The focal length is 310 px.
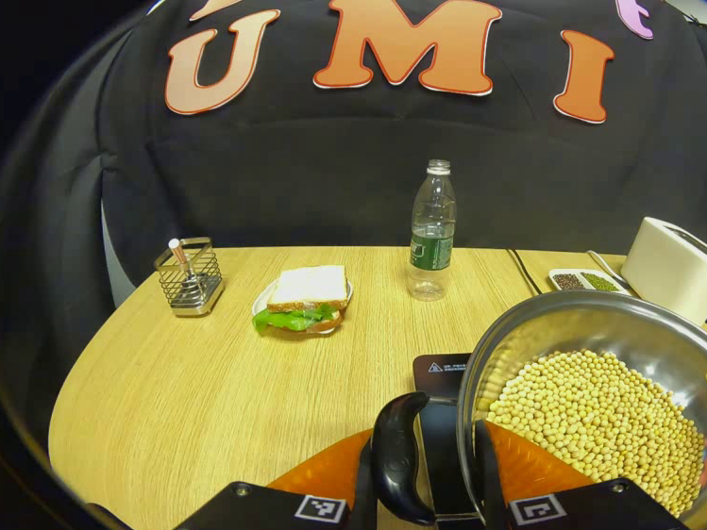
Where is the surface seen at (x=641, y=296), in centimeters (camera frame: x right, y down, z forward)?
(50.3, 5.6, 35.0)

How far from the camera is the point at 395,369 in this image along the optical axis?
326 millimetres

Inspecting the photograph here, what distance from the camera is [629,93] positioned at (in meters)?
0.336

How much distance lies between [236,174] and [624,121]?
0.890 meters

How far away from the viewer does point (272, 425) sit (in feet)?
0.865

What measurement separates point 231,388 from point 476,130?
630mm

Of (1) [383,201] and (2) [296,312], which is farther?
(1) [383,201]

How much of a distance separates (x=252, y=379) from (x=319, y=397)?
0.290 ft

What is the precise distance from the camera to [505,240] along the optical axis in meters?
0.628

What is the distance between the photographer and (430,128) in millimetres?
525

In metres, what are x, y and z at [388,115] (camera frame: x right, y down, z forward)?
(0.050, -0.334, 0.525)

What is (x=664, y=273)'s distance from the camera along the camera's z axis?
0.289 metres

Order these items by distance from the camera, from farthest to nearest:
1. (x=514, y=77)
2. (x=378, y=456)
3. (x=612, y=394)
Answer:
(x=514, y=77)
(x=612, y=394)
(x=378, y=456)

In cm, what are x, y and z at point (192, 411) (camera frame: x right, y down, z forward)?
(-20.1, 18.0, 27.4)

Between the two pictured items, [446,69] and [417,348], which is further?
[446,69]

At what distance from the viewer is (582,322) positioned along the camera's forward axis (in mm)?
201

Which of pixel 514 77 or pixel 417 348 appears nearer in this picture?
pixel 417 348

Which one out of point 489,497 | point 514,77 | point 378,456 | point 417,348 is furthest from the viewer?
point 514,77

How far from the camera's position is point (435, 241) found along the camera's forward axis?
0.389 meters

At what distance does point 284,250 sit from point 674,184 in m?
0.975

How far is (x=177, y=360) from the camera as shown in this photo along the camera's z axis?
347 millimetres

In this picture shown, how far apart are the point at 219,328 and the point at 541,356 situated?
413mm

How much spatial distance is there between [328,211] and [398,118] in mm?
275
